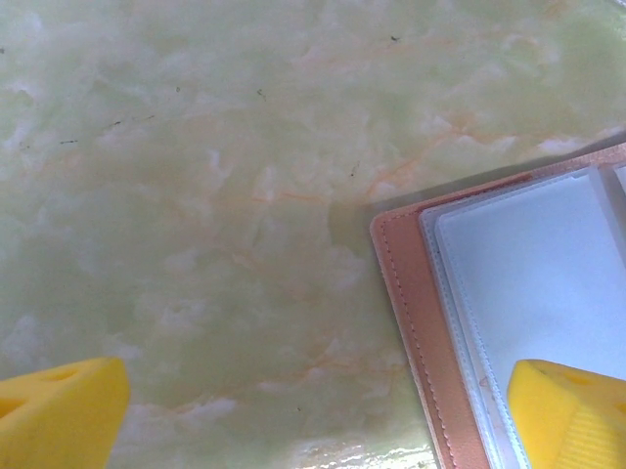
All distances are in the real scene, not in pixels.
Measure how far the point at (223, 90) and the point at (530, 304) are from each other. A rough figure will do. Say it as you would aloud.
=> thirteen centimetres
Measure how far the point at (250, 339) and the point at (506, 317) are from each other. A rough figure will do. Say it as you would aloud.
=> eight centimetres
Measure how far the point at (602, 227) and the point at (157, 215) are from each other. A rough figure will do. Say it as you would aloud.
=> fifteen centimetres
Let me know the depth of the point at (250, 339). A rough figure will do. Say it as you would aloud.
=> thirteen centimetres
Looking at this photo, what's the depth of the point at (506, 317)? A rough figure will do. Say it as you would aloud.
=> twelve centimetres
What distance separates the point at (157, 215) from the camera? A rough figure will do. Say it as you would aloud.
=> thirteen centimetres
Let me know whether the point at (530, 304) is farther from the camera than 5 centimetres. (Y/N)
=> Y
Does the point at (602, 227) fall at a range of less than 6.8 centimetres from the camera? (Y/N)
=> N
